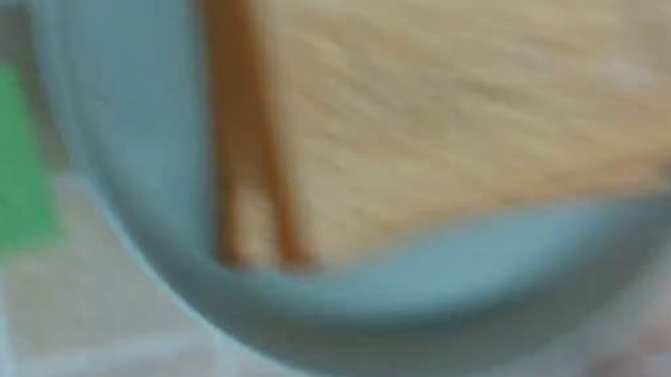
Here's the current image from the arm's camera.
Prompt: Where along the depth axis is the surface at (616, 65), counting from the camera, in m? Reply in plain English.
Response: Along the camera's viewing axis, the surface at (616, 65) is 0.25 meters out.

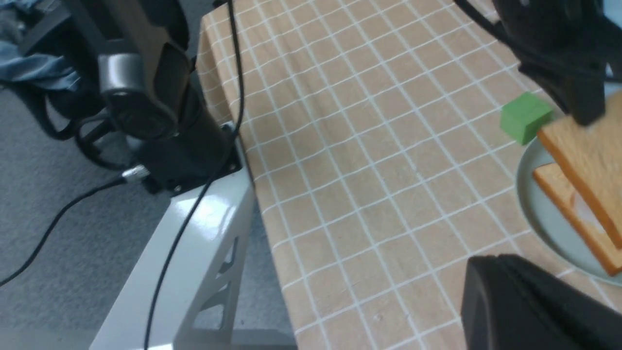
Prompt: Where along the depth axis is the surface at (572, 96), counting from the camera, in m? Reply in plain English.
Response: Along the camera's viewing axis, the surface at (572, 96) is 0.36 meters out.

